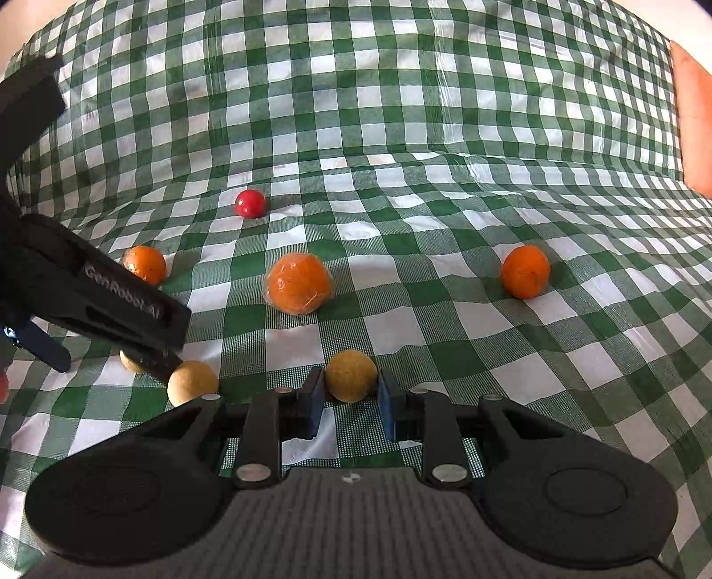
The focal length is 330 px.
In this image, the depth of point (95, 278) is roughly 3.6 inches.
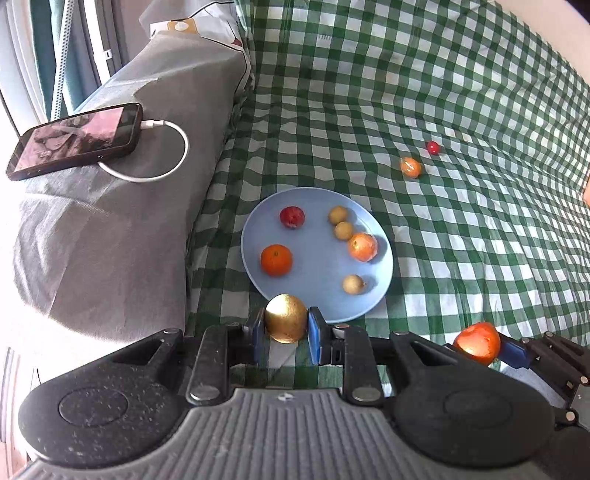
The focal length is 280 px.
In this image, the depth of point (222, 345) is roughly 3.3 inches.
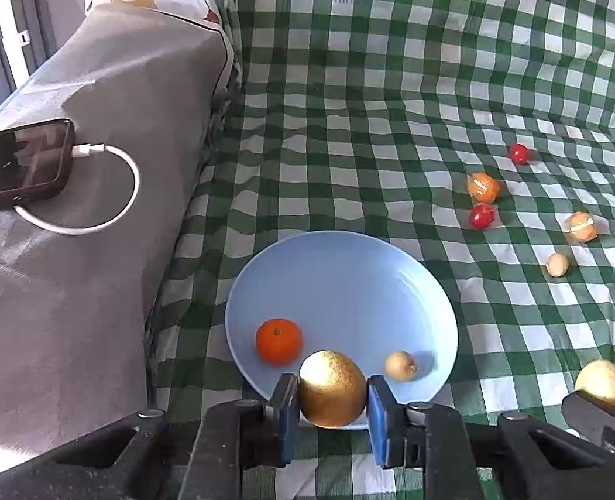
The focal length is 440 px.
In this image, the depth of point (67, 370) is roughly 8.1 inches.
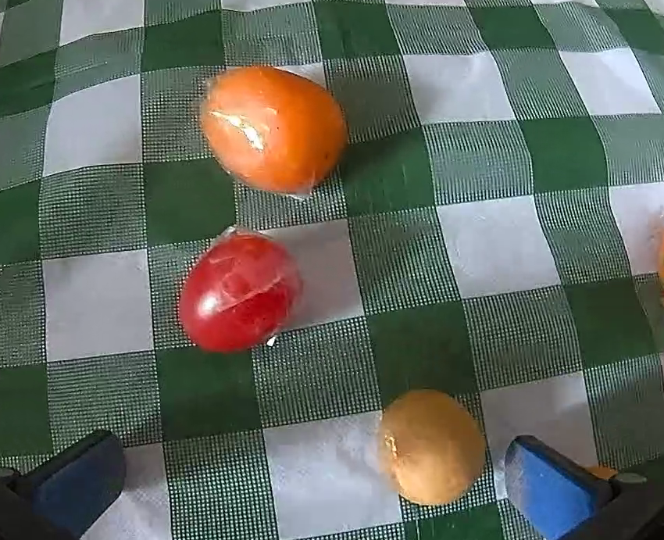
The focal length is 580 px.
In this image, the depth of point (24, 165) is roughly 6.4 inches.
